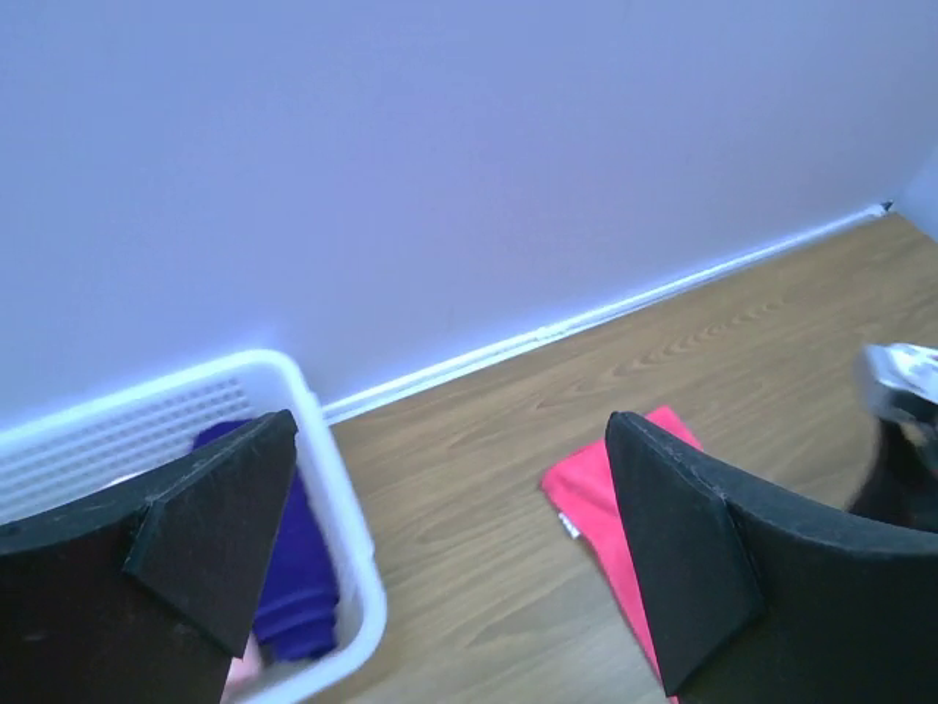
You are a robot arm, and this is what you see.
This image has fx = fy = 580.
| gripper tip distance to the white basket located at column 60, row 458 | 17.2 inches |
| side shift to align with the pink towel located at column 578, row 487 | right by 4.0 inches |
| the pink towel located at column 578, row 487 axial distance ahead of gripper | 6.1 inches |
